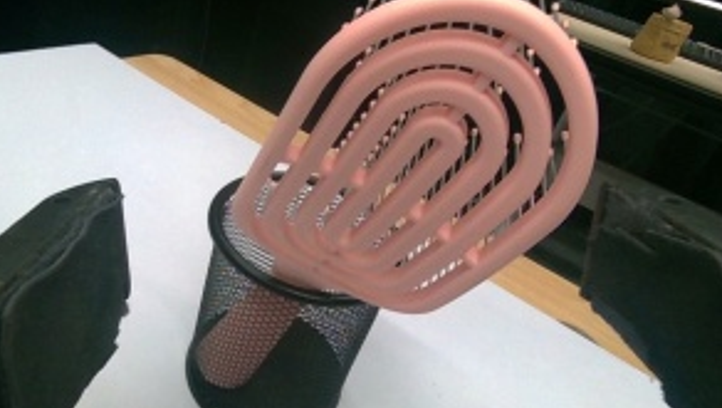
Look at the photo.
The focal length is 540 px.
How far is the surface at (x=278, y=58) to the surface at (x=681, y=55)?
1.013m

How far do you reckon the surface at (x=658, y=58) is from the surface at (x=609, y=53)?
0.167m

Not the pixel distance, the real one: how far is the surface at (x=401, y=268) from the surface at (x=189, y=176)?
0.270m

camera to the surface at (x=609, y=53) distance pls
1.019m

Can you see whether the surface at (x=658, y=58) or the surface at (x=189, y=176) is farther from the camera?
the surface at (x=658, y=58)

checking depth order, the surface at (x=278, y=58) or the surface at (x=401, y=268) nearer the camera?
the surface at (x=401, y=268)

